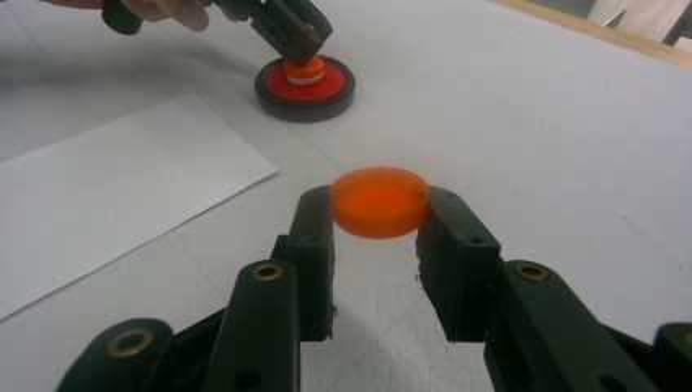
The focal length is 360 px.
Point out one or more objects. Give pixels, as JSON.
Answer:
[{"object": "small orange cap", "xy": [379, 201]}]

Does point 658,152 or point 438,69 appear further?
point 438,69

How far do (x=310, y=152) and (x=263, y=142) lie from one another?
0.03 m

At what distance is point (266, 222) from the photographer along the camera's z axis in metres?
0.18

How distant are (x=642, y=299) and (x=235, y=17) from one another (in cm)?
25.3

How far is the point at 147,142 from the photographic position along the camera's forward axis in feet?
0.70

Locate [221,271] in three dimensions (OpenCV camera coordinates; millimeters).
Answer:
(-55, 34, 158)

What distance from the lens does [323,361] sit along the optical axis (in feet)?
0.44

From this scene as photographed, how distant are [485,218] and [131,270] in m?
0.17

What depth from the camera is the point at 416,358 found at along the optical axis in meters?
0.14

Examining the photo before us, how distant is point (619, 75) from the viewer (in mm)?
283

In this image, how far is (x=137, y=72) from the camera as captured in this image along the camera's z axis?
0.27 metres

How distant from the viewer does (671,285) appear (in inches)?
6.27

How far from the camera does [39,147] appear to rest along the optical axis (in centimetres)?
20.8

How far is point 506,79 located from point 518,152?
0.09 metres

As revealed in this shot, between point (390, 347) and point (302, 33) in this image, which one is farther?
point (302, 33)

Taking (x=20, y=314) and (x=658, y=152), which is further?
(x=658, y=152)

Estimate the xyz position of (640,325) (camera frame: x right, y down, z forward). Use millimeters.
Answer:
(122, 54, 146)
